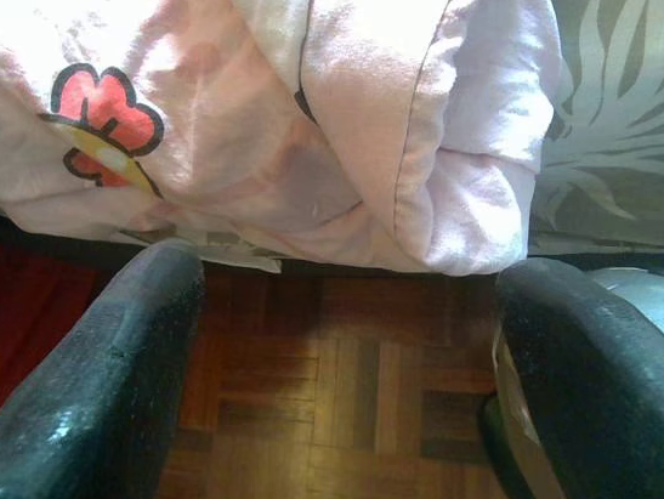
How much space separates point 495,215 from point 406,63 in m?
0.07

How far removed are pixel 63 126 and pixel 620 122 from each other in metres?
0.26

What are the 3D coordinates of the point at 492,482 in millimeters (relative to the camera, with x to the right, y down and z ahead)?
(173, 252, 535)

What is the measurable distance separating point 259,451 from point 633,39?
562mm

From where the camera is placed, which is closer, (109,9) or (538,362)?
(538,362)

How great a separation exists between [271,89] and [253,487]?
539 millimetres

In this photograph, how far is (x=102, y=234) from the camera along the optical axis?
1.032 feet

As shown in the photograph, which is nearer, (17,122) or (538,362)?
(538,362)

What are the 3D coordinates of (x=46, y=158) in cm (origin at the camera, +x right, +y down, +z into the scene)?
(-15.8, -5.0, 26.5)

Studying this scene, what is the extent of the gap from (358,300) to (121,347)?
1.826 feet

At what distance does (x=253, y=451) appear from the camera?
0.60 m

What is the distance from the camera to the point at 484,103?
17.6 cm

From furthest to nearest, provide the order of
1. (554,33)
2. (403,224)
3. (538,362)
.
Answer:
1. (554,33)
2. (403,224)
3. (538,362)

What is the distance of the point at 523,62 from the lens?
183mm

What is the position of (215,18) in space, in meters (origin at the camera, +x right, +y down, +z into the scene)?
(-0.049, -0.096, 0.202)

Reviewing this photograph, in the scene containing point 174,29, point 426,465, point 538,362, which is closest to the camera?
point 538,362

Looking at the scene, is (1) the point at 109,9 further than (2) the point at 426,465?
No

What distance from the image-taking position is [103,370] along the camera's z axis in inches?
2.35

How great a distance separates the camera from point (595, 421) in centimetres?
7.1

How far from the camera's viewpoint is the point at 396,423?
0.57 metres

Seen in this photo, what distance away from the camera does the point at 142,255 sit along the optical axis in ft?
0.29

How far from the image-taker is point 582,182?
27.2 cm

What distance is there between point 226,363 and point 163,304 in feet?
1.93
